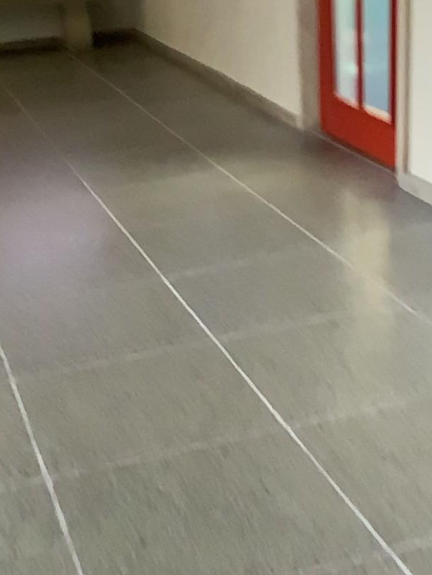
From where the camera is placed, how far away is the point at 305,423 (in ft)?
10.2

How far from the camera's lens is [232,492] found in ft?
9.25

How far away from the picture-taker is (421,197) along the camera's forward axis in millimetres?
4999

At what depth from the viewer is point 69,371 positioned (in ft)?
11.7

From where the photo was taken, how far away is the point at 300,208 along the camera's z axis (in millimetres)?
5004

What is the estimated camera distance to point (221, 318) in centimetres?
388

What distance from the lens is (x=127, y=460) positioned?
9.88 feet

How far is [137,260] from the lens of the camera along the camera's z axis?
4.51 meters
